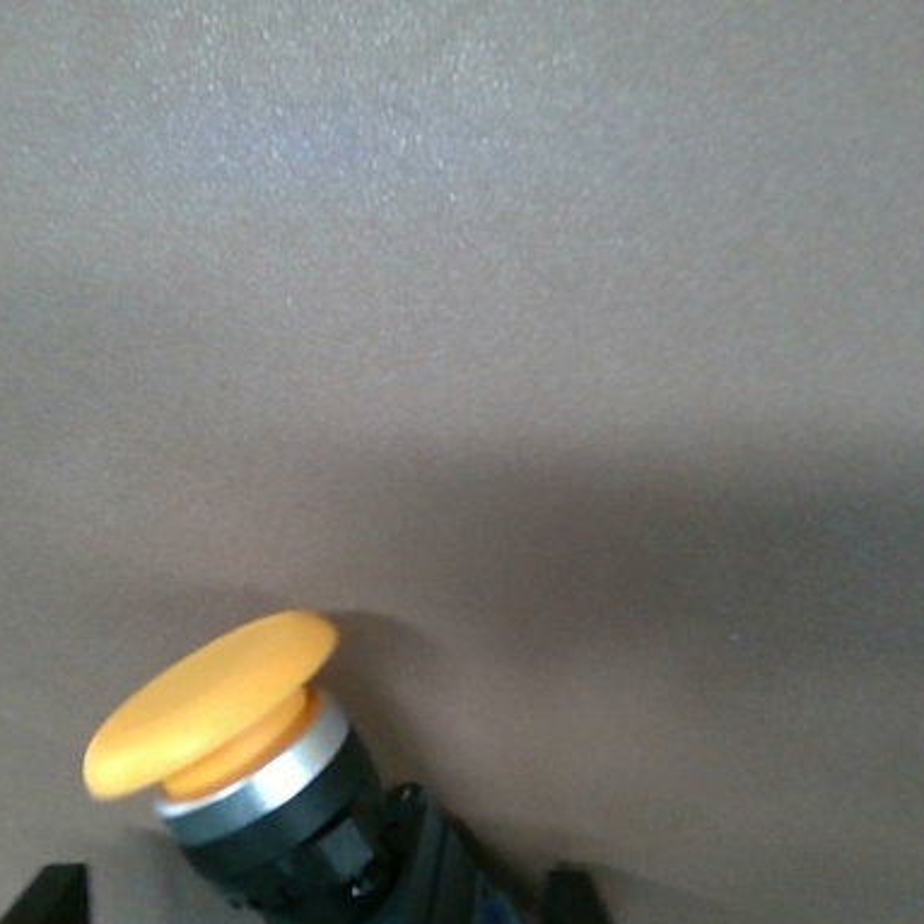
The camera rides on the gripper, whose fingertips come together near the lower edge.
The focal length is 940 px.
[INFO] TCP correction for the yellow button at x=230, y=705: 0.9 centimetres left and 4.7 centimetres up
